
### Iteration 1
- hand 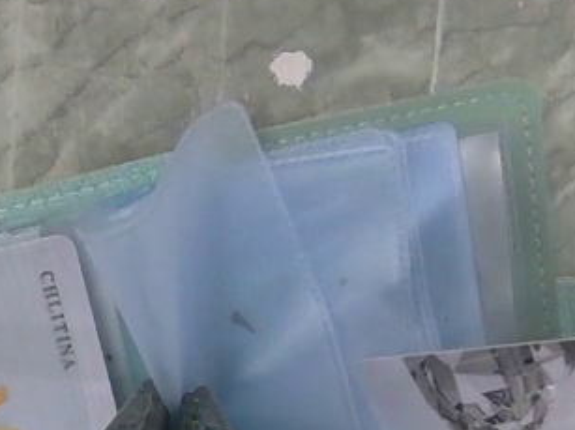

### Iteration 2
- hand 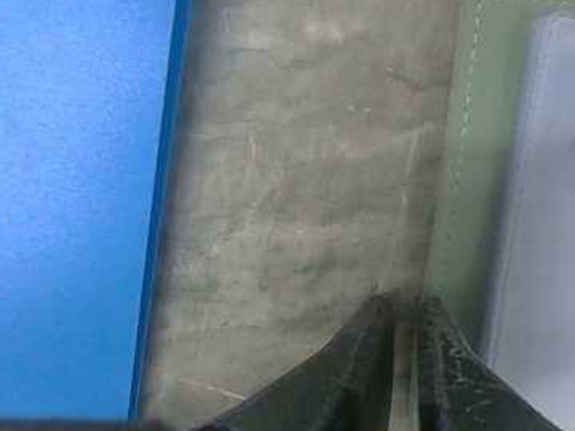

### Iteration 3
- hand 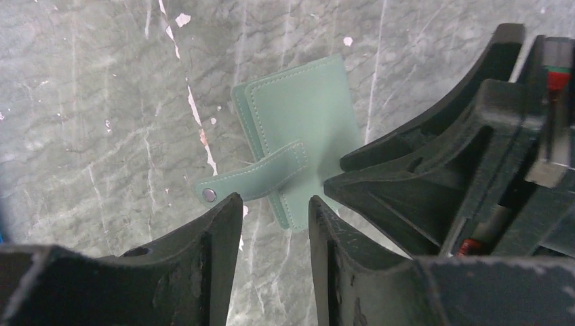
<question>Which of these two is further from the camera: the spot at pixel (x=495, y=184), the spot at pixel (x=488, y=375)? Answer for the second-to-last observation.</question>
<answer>The farther one is the spot at pixel (x=495, y=184).</answer>

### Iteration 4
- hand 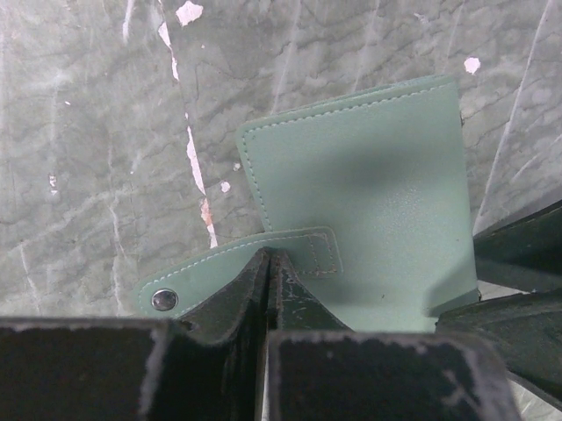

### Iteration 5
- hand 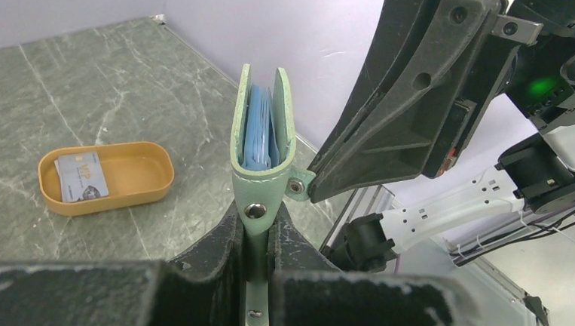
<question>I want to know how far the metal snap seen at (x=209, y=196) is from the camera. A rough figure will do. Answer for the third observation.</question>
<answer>Estimated at 185 mm.</answer>
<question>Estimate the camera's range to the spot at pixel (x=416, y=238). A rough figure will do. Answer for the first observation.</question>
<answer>Roughly 153 mm.</answer>
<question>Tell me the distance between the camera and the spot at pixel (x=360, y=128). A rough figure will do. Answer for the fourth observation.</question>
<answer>Around 133 mm.</answer>
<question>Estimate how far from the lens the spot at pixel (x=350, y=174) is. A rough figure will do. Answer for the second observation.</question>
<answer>142 mm.</answer>
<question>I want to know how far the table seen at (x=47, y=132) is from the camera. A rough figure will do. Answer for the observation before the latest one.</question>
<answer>126 mm or so.</answer>
